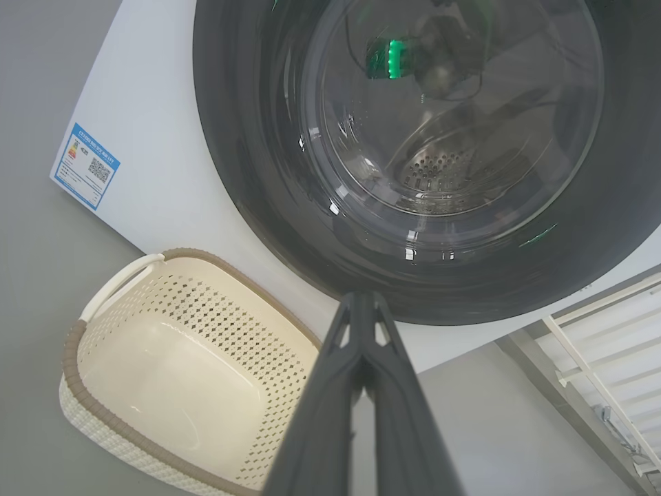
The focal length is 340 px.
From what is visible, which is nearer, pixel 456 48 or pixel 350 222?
pixel 456 48

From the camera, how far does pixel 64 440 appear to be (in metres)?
0.37

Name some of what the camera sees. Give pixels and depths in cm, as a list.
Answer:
- perforated steel drum (438, 169): 38.2 cm

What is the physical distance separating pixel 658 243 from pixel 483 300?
0.21 metres

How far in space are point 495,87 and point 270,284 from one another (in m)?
0.38

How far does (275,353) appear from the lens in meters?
0.54

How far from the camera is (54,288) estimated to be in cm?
45.3

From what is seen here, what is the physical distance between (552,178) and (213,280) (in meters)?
0.45

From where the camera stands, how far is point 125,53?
0.39 meters

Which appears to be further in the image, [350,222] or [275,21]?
[350,222]

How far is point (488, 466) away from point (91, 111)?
3.831 ft

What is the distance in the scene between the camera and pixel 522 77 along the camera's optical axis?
1.010 ft

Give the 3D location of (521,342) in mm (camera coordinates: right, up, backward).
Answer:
(909, -452, -1470)

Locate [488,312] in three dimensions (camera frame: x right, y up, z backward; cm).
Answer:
(20.3, -8.3, -40.5)

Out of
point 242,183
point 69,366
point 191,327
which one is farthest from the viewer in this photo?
point 191,327

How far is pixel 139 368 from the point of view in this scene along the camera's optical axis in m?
0.47

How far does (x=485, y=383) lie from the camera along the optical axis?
3.781 feet

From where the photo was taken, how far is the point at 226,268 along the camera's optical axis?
487mm
